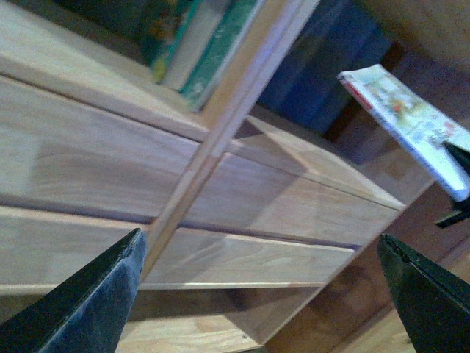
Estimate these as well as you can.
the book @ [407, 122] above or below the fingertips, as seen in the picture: Above.
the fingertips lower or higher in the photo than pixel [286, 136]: Lower.
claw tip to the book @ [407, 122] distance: 343 millimeters.
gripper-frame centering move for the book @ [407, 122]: 206 millimeters to the right, then 48 millimeters down.
